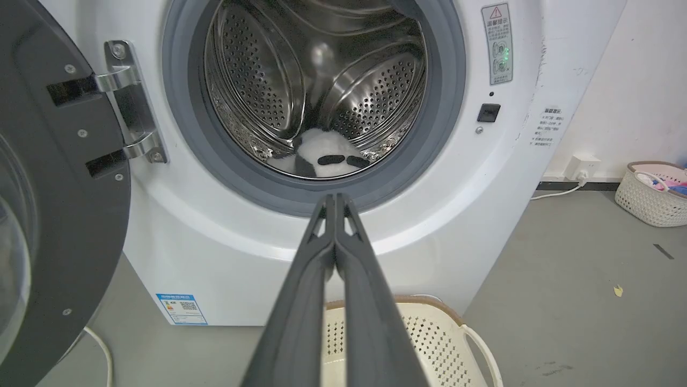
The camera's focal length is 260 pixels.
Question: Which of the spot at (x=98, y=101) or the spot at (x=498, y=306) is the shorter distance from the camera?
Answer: The spot at (x=98, y=101) is nearer the lens.

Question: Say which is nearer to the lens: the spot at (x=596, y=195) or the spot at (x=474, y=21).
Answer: That's the spot at (x=474, y=21).

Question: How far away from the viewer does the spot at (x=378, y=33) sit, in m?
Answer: The spot at (x=378, y=33) sits about 0.591 meters away.

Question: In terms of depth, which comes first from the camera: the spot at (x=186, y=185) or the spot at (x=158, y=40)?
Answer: The spot at (x=158, y=40) is closest.

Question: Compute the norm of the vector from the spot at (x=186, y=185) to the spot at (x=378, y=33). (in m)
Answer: It comes to 0.518 meters.

